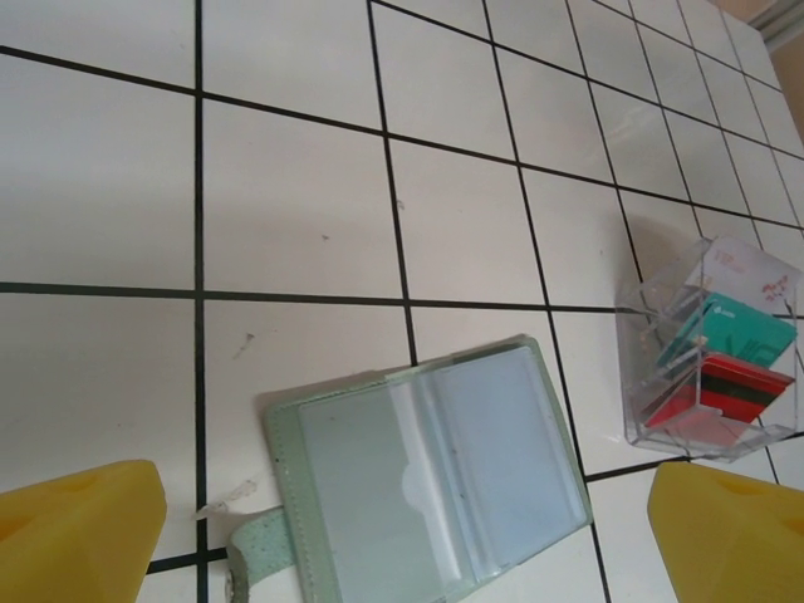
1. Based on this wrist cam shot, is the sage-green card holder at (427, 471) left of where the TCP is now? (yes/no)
No
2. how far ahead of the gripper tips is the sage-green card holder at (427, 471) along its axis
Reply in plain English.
10.0 centimeters.
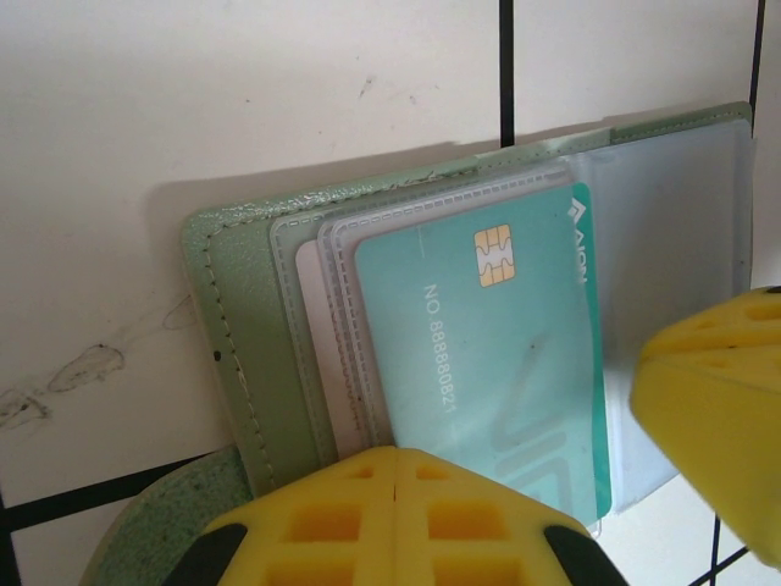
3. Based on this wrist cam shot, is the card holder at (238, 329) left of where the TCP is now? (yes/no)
Yes
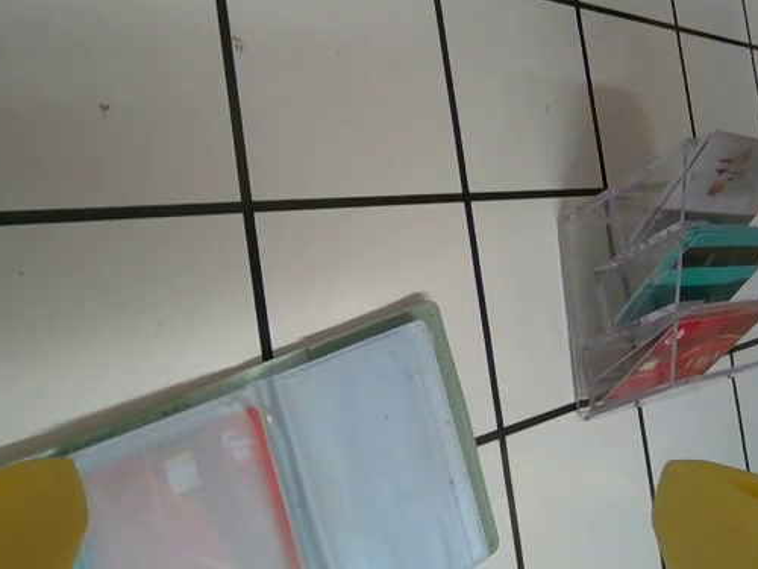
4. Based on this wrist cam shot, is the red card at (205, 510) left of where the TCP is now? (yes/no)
Yes
